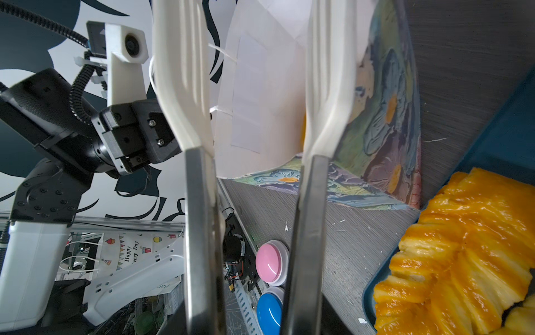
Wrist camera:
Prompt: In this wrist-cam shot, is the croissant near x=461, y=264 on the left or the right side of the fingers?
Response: Right, as far as I can tell.

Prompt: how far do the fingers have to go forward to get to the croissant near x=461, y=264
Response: 72mm in the pointing direction.

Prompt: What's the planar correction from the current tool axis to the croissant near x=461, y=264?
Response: It's 222mm right and 87mm down.

